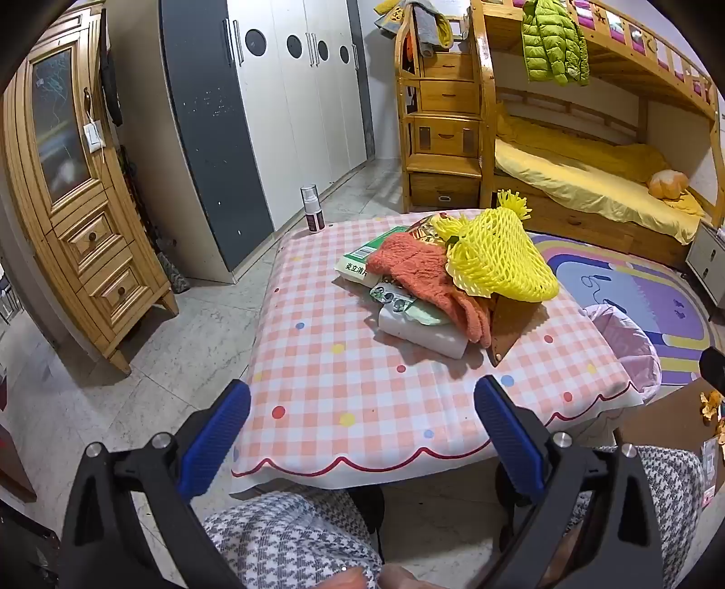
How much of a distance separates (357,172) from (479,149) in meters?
1.190

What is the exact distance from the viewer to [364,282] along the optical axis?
0.368 metres

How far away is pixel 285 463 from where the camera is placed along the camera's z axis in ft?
0.719

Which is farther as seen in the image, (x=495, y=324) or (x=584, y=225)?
(x=584, y=225)

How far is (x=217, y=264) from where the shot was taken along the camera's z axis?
114.0cm

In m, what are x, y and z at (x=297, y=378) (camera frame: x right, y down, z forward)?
(-0.070, 0.078, 0.291)

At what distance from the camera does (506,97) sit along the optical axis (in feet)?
5.781

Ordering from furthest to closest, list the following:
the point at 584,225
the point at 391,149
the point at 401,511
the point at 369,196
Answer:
the point at 391,149
the point at 369,196
the point at 584,225
the point at 401,511

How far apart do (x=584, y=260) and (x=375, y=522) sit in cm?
142.5

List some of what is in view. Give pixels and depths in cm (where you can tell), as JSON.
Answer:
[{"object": "yellow foam net", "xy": [499, 263]}, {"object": "checked tablecloth", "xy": [345, 376], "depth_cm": 28.7}, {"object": "white block", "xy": [422, 335], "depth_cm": 28.8}, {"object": "green-white box", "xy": [363, 258]}, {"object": "orange fuzzy cloth", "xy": [422, 277], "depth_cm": 30.4}, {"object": "pink bag", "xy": [625, 345]}]

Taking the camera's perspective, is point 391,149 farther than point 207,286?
Yes

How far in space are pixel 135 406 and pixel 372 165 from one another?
2.626m

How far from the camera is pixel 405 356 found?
29.7cm

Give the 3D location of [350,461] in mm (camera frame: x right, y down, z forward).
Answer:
(-9, 135, 217)

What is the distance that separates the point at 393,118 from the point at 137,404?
2.964 m

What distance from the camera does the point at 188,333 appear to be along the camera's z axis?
0.994 m

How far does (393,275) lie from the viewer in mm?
312

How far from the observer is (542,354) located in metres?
0.269
